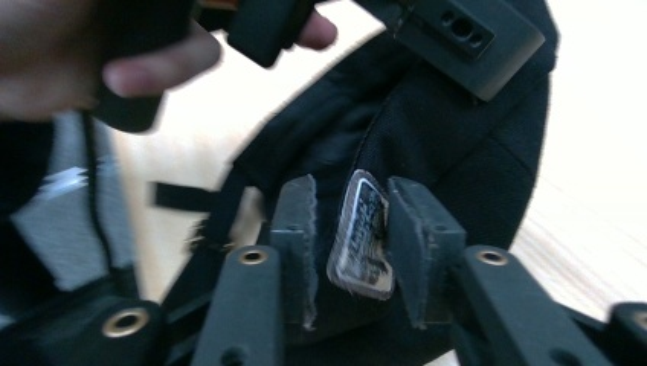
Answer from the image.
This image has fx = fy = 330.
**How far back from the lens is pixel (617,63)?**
0.304 m or so.

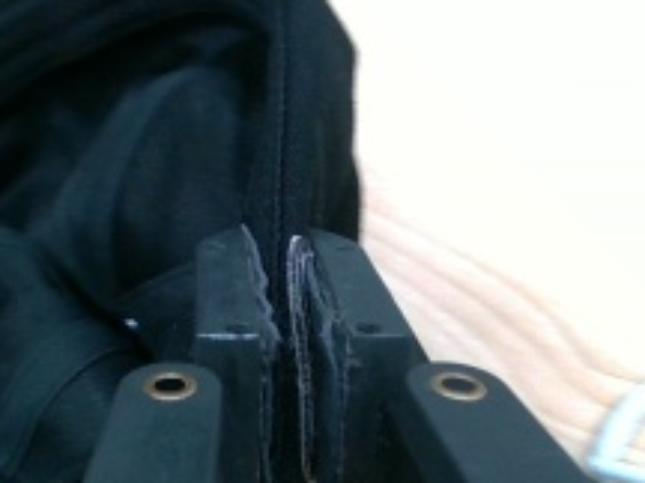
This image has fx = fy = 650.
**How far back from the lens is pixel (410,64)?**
0.326 m or so.

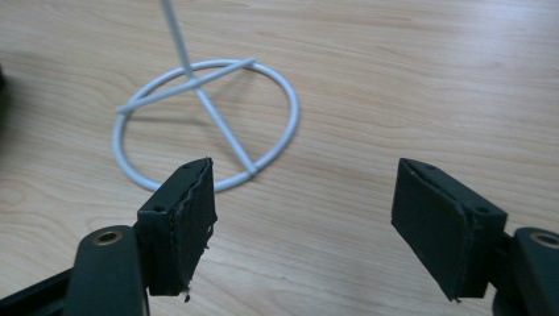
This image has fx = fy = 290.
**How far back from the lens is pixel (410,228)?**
0.091 m or so.

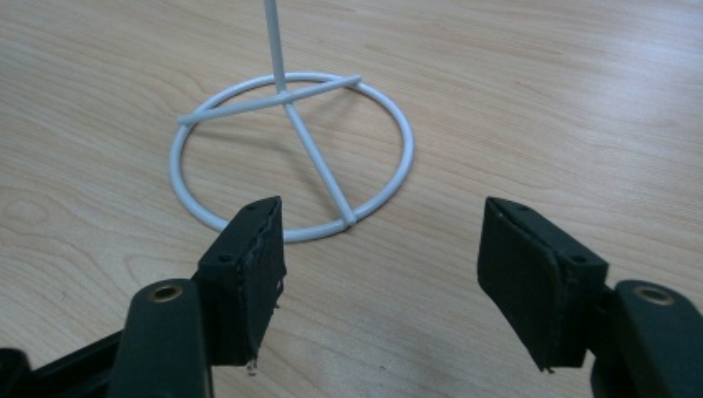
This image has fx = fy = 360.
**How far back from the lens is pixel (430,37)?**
0.289 m or so.

